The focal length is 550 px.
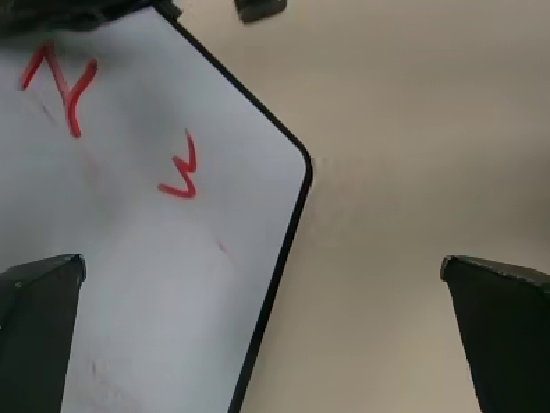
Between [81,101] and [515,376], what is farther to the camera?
[81,101]

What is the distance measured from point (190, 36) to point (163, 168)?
71 mm

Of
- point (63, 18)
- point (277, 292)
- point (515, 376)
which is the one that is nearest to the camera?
point (515, 376)

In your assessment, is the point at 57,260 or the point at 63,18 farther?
the point at 63,18

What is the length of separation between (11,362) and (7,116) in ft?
0.40

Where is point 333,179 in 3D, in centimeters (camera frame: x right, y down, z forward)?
(2.6, -1.2, 25.1)

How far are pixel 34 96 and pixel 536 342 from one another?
15.8cm

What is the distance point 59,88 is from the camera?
181 mm

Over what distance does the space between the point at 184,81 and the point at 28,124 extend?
76mm

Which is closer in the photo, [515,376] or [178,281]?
[515,376]

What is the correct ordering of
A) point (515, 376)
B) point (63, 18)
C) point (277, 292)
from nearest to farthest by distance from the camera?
point (515, 376)
point (63, 18)
point (277, 292)

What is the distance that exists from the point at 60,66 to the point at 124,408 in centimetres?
11.5

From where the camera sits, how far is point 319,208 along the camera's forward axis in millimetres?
241

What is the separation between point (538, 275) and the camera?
0.278 feet

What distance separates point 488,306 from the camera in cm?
9.3

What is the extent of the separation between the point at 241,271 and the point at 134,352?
0.186ft

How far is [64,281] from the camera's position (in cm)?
9.2

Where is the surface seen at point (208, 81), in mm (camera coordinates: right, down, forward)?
(-29, -54, 238)

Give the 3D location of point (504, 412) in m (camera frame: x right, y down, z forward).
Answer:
(0.035, 0.031, 0.086)

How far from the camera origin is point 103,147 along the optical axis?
187 millimetres

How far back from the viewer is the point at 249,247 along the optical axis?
8.46 inches

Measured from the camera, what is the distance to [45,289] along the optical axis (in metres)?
0.08

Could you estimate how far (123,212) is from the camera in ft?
0.60
